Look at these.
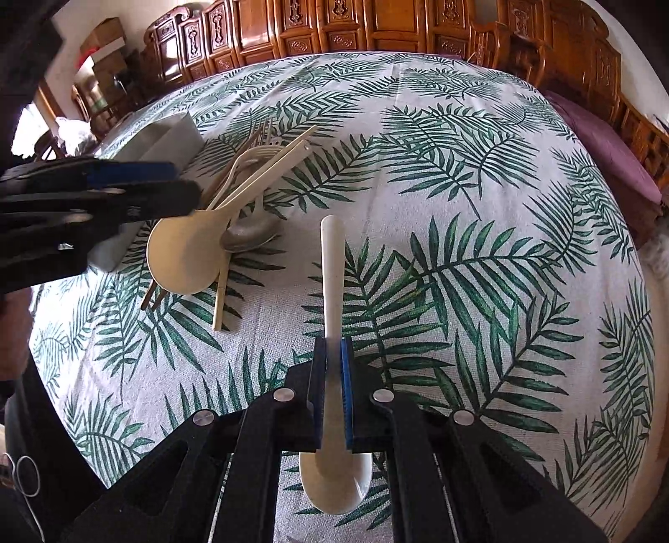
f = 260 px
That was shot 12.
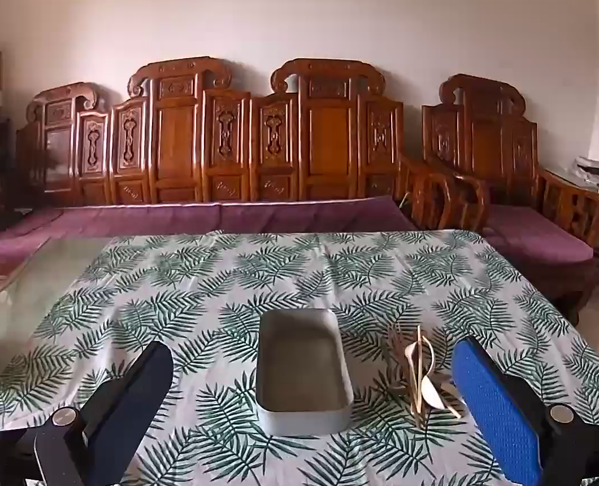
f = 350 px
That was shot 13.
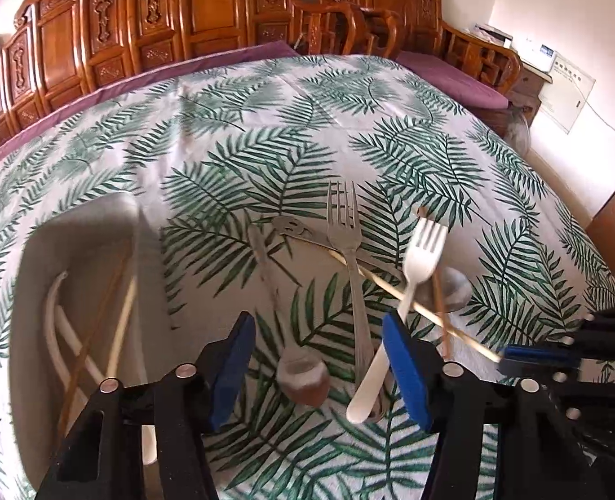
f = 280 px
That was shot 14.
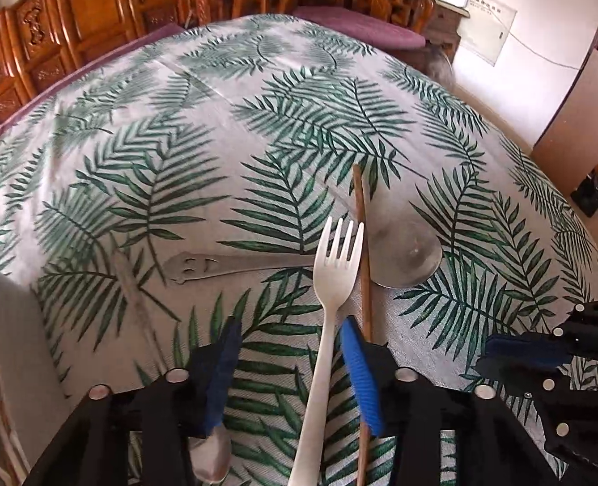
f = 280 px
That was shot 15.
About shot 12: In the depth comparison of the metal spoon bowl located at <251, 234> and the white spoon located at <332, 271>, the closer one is the white spoon.
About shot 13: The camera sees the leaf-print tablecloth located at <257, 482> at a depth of 33.4 centimetres.
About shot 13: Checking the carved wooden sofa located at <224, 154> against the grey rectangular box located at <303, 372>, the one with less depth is the grey rectangular box.
